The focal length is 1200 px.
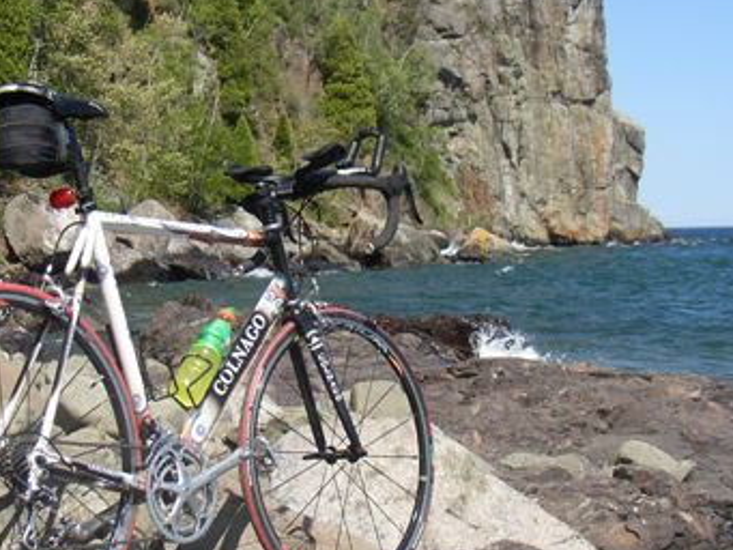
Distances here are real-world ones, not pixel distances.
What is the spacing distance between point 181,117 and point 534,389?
38.7m

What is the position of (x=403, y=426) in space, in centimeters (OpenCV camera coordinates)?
(15, 65, 516)

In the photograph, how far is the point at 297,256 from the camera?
4804mm

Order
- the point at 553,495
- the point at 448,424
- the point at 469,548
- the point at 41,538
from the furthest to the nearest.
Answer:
the point at 448,424, the point at 553,495, the point at 469,548, the point at 41,538

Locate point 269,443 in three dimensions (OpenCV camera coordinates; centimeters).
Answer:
(-37, 64, 452)

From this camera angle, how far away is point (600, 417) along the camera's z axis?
45.5ft

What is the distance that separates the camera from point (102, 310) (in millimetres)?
4045

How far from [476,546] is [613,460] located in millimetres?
5879

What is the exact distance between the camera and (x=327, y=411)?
4.91 metres

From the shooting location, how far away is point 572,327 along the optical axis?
2884 centimetres

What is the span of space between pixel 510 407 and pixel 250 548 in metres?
9.86

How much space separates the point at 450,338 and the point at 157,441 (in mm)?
18663

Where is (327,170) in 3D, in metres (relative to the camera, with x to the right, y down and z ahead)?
(-0.15, -0.40, 4.63)

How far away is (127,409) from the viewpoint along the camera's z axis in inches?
159

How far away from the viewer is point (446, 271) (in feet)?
190

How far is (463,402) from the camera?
581 inches

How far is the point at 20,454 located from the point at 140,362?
69cm

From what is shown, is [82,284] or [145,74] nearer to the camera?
[82,284]

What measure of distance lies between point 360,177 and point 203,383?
101cm

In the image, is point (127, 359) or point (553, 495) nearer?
point (127, 359)

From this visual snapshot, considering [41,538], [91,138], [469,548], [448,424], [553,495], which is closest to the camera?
[41,538]

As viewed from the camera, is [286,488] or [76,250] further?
[286,488]

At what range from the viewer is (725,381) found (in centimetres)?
1817
